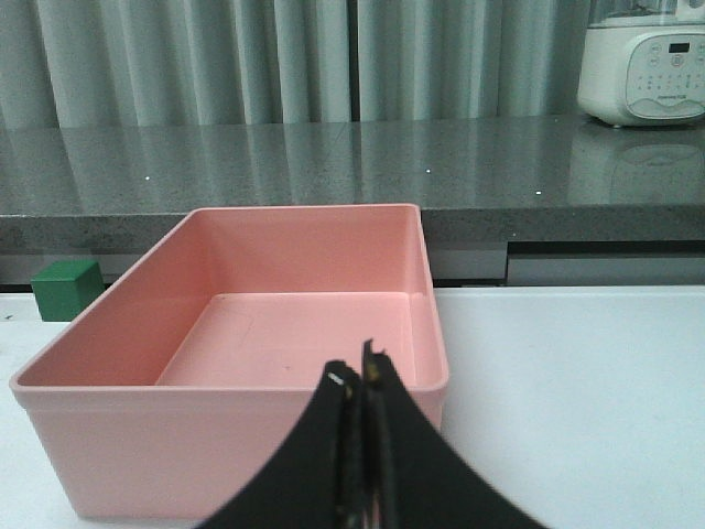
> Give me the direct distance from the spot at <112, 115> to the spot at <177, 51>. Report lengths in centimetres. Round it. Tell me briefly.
approx 22 cm
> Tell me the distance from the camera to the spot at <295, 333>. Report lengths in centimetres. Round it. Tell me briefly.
52 cm from the camera.
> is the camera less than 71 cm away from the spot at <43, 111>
No.
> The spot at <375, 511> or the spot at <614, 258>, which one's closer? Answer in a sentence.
It's the spot at <375, 511>.
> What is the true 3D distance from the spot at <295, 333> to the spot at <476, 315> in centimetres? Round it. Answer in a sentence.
They're about 18 cm apart.
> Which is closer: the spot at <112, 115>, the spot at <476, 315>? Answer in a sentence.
The spot at <476, 315> is the nearer one.
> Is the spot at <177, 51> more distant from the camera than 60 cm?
Yes.
